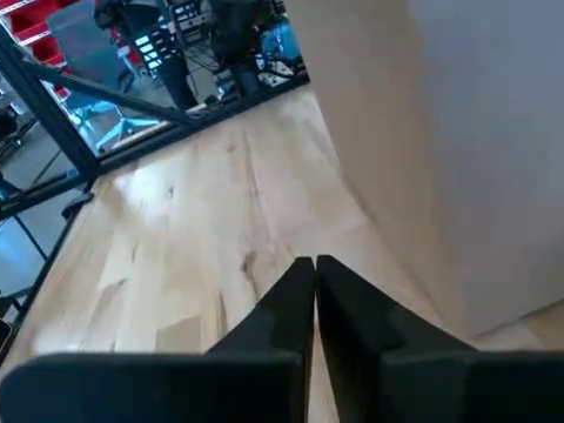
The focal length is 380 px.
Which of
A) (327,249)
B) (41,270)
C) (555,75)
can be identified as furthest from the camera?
(41,270)

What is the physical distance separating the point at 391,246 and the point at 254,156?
29.8 cm

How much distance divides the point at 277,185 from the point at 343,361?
40.1 cm

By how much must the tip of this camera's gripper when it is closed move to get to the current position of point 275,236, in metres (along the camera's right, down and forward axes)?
(-0.017, 0.007, 0.283)

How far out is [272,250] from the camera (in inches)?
14.76

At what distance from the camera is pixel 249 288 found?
1.132ft

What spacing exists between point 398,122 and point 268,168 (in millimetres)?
337

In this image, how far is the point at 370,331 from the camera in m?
0.06

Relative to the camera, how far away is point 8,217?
0.75 m

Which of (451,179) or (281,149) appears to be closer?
(451,179)

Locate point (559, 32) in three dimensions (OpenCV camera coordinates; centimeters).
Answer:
(10.7, -6.9, 14.5)

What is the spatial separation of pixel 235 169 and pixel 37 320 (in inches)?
12.01

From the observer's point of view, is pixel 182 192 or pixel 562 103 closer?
pixel 562 103

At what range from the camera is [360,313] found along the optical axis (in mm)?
70

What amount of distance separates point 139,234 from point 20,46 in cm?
39.1

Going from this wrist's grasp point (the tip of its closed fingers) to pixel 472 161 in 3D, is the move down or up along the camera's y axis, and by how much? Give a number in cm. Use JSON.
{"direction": "up", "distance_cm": 4.1}

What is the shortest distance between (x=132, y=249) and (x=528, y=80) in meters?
0.45

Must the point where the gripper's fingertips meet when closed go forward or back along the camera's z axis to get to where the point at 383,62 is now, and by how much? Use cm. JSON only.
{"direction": "forward", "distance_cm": 6.8}

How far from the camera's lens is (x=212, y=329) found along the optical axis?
1.055 ft

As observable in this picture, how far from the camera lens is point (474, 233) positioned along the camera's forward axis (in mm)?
191

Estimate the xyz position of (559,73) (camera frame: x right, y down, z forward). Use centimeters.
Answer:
(11.3, -5.6, 15.4)

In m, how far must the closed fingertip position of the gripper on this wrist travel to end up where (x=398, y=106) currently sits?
0.11

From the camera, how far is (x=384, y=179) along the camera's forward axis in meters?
0.27

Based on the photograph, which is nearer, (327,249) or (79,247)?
(327,249)

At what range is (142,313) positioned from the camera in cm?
37.3

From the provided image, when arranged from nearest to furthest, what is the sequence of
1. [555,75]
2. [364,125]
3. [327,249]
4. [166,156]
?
[555,75] < [364,125] < [327,249] < [166,156]

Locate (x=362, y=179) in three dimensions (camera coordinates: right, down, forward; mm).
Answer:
(72, -29, 341)
